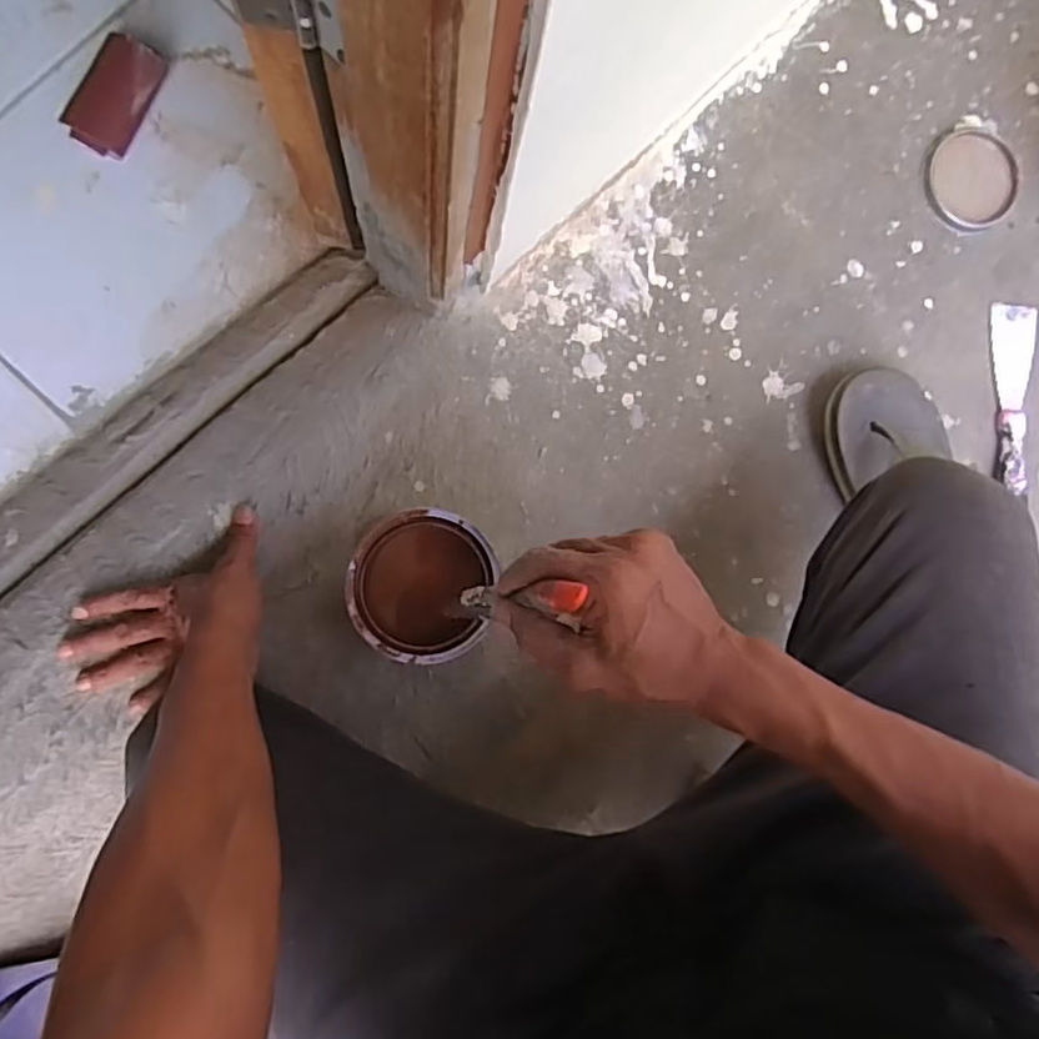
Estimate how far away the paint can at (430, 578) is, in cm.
55.8
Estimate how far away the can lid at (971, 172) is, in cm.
70.4
